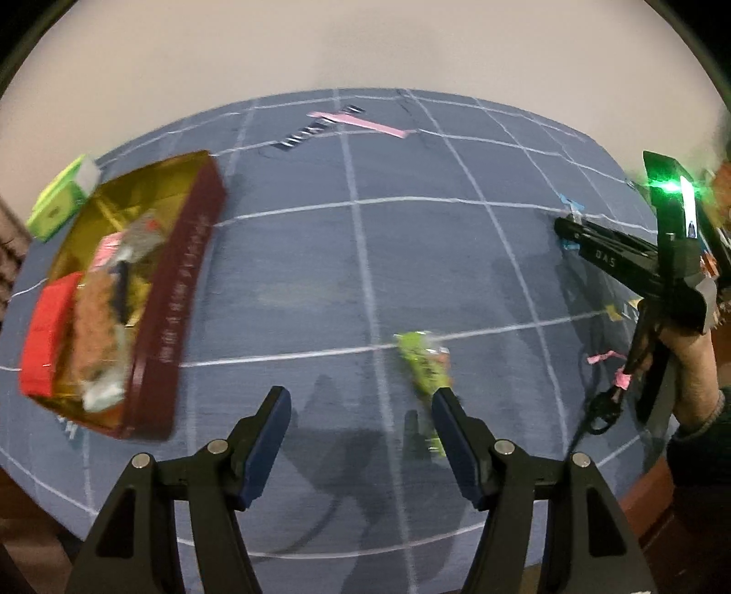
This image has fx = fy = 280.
The spot at pixel x=395, y=135 appears at a camera distance of 277 millimetres.
Of the two, the spot at pixel x=183, y=210 and the spot at pixel x=533, y=262, the one nearest the camera is the spot at pixel x=183, y=210.
As the crow flies, the spot at pixel x=395, y=135 to the spot at pixel x=436, y=142 is 48 millimetres.
The distance from the camera to the spot at pixel x=436, y=142 exceeds that to the spot at pixel x=228, y=223 by 61 millimetres.
Straight-line distance, the spot at pixel x=533, y=262 to the spot at pixel x=183, y=210: 280 millimetres.
The segment joining the spot at pixel x=228, y=223 and the spot at pixel x=474, y=248 has a length of 208 millimetres.
The camera sees the spot at pixel x=524, y=225 at a depth of 227 millimetres.
